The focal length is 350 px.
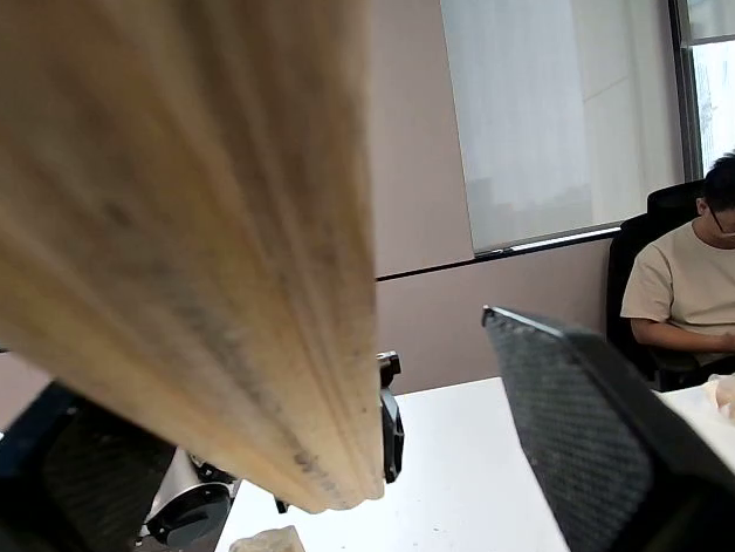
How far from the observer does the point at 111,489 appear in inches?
2.27

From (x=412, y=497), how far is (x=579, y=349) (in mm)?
539

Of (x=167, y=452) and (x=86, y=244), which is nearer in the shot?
(x=86, y=244)

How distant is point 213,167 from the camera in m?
0.061

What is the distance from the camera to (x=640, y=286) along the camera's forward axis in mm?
1178

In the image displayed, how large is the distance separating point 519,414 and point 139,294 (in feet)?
0.268

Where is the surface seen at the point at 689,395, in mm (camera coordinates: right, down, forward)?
(570, 212, 635)

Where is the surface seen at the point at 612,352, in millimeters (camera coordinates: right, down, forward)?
(41, 13, 60)

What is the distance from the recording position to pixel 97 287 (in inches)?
2.31

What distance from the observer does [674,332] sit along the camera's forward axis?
1.086 m

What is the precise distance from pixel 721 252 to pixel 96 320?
1463 millimetres

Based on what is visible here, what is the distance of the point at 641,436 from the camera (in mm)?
47

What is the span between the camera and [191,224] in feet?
0.199

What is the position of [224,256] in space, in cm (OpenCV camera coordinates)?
(-2.6, -0.4, 6.4)

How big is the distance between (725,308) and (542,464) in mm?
1384

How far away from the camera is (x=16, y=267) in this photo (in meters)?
0.055

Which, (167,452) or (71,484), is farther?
(167,452)

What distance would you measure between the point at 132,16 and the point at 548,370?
9.2 cm

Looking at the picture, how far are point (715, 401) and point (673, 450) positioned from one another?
75.3 centimetres

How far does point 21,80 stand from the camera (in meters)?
0.054

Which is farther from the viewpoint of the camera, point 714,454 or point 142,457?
point 142,457
